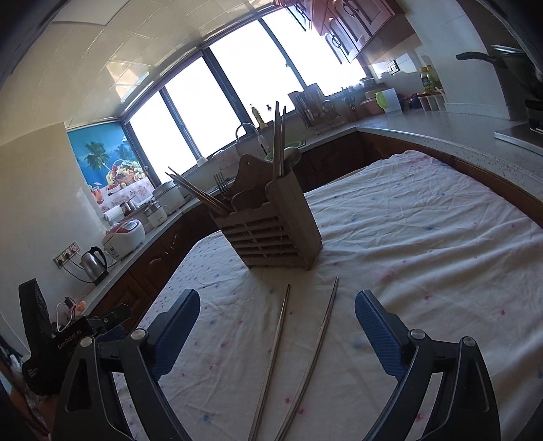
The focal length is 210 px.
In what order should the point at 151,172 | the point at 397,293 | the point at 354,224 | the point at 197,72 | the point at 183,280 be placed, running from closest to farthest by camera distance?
the point at 397,293, the point at 354,224, the point at 183,280, the point at 197,72, the point at 151,172

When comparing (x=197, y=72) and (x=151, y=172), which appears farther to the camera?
(x=151, y=172)

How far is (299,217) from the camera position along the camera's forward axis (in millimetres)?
294

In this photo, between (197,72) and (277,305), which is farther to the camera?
(197,72)

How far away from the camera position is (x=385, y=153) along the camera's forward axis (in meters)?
0.79

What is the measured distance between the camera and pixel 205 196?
339 millimetres

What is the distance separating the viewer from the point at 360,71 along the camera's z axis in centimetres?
138.3

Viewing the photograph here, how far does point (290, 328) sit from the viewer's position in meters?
0.22

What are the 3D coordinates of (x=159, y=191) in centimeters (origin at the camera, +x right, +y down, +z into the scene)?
(-112.3, -40.3, 176.4)

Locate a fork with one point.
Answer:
(222,185)

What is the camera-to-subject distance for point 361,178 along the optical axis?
18.96 inches

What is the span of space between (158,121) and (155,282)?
6.145 ft

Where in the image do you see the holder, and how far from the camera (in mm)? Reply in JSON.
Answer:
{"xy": [272, 231], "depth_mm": 296}

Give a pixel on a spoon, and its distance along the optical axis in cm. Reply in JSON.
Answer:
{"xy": [292, 154], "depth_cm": 28.4}

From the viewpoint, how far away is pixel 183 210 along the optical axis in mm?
1565

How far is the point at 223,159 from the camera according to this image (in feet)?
6.06

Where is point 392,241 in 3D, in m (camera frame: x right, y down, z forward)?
(0.161, 0.011, 0.256)

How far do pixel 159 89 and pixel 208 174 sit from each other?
1239mm

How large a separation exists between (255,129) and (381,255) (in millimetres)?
1635

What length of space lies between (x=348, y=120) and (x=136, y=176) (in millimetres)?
2251
